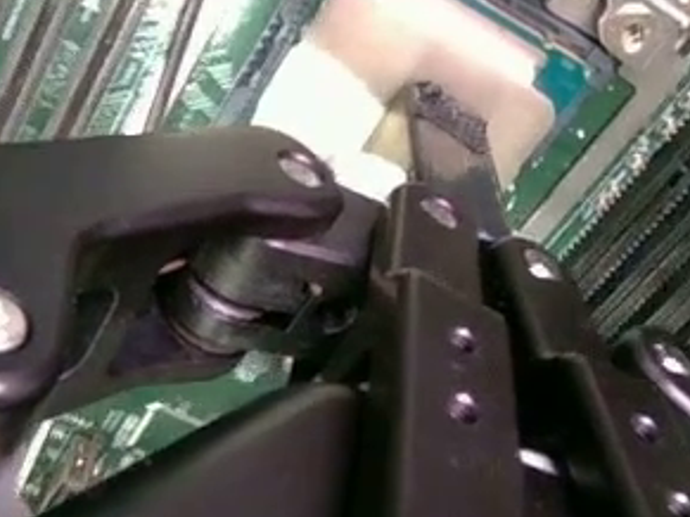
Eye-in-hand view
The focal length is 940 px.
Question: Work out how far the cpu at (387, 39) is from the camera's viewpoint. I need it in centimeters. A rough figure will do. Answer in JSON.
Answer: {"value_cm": 14}

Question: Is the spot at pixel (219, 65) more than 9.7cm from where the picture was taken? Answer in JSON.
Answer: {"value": true}

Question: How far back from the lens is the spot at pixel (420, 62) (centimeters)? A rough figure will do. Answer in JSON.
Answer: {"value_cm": 15}

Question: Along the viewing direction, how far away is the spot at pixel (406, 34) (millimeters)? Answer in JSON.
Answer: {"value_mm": 144}

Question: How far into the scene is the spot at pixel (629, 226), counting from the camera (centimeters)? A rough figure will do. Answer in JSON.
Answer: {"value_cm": 17}

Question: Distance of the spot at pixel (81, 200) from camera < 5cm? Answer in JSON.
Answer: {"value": false}

